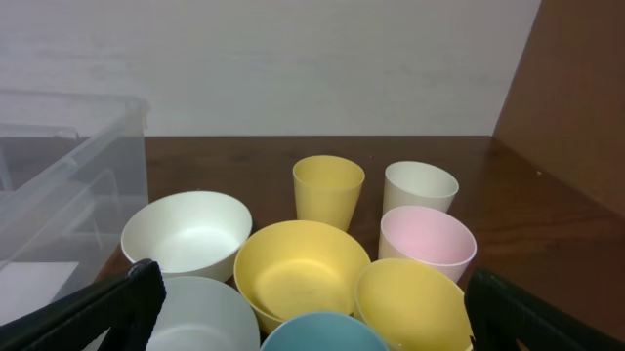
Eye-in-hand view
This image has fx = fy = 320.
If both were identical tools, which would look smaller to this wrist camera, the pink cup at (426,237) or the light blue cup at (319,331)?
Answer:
the pink cup
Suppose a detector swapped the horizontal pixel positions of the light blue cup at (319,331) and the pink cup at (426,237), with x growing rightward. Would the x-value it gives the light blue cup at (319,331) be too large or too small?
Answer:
too large
